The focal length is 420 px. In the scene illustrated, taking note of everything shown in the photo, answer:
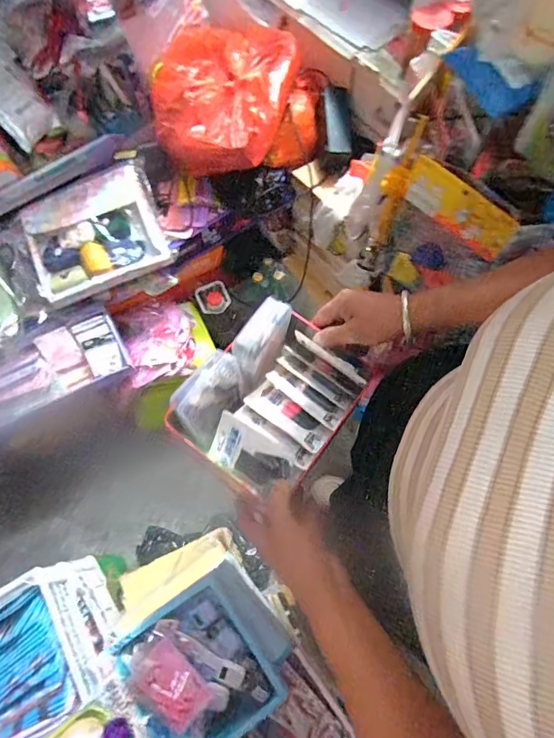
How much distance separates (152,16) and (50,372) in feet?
2.532

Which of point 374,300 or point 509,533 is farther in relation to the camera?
point 374,300

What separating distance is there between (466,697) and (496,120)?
550mm

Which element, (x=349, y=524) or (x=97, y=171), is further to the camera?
(x=97, y=171)

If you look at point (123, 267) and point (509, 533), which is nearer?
point (509, 533)

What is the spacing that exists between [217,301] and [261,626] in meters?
0.830

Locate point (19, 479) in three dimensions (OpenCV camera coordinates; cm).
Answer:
(-68.6, 29.3, 112.9)

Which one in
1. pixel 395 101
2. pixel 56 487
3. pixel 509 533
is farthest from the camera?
pixel 56 487

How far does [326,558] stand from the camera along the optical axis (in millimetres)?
394

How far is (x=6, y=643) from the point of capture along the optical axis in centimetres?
69.6

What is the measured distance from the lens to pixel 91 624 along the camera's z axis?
826 millimetres

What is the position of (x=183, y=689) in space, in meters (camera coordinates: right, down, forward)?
(-0.130, 0.447, 0.592)

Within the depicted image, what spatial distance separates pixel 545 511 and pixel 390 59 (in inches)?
38.07

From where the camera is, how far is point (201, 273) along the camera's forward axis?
1.176 meters

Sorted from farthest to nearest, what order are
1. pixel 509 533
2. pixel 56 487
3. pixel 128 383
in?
pixel 56 487
pixel 128 383
pixel 509 533

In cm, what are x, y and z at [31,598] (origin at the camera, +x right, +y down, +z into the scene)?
(-42.3, 39.6, 73.3)

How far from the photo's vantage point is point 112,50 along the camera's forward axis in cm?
91.8

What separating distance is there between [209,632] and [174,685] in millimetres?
78

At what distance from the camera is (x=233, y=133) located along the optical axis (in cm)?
87.7

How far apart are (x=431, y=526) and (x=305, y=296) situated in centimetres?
106.8

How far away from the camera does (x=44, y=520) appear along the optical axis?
1.157 meters

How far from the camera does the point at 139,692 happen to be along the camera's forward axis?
58.4 cm

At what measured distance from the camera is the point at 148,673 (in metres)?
0.590
